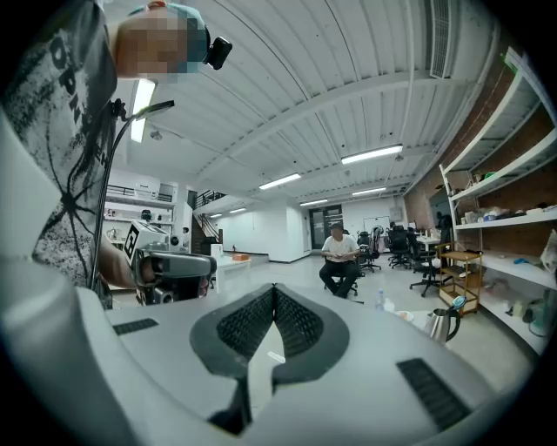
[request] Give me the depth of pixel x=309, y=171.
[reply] approximately 3.54 m
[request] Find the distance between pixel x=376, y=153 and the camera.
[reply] approximately 1.96 m
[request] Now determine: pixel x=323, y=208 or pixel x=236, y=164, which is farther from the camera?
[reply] pixel x=323, y=208
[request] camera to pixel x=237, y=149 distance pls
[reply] approximately 2.26 m
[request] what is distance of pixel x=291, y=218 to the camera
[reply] approximately 5.64 m
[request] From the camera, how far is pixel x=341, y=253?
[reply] approximately 2.01 m
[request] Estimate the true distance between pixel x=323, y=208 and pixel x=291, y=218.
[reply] approximately 1.83 m
